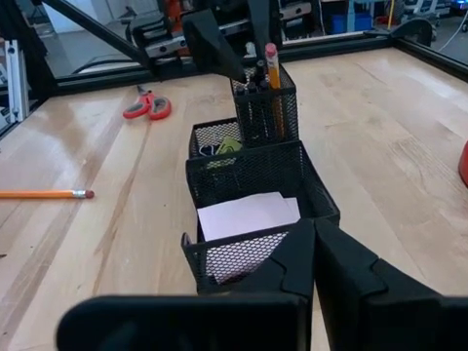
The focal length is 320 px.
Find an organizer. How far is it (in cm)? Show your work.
Pixel: (260, 106)
Opposite edges: (237, 113), (296, 101)
Size in the image = sqrt((296 - 237)^2 + (113 - 101)^2) = 60 px
Physical size: about 5.0 cm
Depth = focal length * physical size / size in the image = 320 * 5.0 / 60 = 26.7 cm
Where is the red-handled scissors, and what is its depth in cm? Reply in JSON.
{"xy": [152, 105], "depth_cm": 49.6}
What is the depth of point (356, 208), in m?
0.280
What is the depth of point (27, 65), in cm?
55.4
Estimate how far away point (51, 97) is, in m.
0.596
